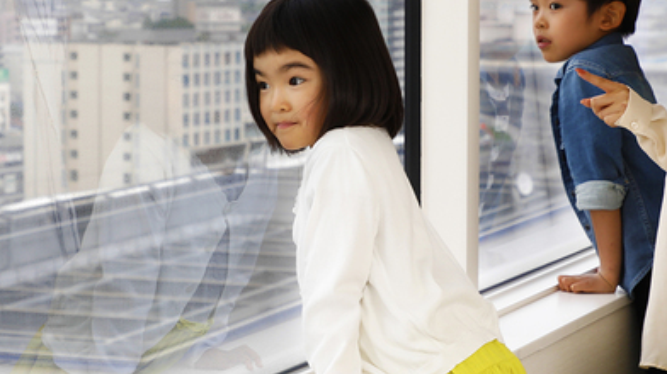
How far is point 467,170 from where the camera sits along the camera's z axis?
200cm

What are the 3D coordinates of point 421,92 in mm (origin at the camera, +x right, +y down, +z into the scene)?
(165, -180, 2030)

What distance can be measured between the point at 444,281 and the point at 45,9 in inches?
27.0

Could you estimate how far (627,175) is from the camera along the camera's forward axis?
2206 mm

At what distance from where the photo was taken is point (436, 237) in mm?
1589

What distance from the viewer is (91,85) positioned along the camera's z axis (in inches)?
54.0

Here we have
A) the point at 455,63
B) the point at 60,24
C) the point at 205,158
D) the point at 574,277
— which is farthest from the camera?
the point at 574,277

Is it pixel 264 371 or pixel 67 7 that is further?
pixel 264 371

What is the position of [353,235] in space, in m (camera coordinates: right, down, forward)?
(0.03, 0.06, 1.46)

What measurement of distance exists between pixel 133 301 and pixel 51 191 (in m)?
0.24

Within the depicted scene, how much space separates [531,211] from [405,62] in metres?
0.74

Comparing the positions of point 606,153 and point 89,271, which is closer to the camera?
point 89,271

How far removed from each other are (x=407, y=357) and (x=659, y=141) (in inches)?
22.5

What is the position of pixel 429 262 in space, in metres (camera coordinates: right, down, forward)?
(0.14, 0.11, 1.55)

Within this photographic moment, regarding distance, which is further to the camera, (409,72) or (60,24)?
(409,72)

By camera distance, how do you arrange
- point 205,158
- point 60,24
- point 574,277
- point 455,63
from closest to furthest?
1. point 60,24
2. point 205,158
3. point 455,63
4. point 574,277

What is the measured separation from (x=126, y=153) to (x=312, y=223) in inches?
10.8

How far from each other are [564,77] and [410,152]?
1.21 feet

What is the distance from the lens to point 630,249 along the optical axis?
2.31m

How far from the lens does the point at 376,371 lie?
1.54 m

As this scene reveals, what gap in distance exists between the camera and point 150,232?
153 centimetres

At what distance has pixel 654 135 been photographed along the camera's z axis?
1739 millimetres

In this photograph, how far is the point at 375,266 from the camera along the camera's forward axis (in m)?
1.51
